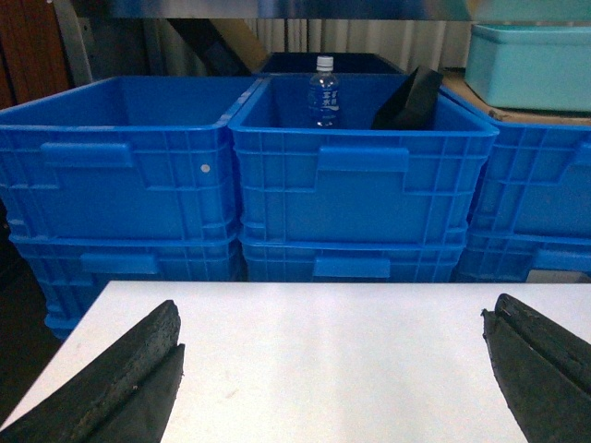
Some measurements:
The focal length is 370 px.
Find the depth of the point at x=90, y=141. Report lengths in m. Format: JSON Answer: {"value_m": 0.427}
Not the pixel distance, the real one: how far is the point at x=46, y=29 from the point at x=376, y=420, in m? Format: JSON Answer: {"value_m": 0.883}
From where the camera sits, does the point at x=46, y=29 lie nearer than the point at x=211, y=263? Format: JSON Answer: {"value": false}
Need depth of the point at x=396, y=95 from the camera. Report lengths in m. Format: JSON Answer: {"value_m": 0.705}
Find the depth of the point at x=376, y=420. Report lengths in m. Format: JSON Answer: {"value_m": 0.341}
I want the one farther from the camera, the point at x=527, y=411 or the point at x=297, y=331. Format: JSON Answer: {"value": "point at x=297, y=331"}
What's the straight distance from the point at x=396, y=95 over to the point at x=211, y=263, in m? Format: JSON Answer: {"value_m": 0.467}
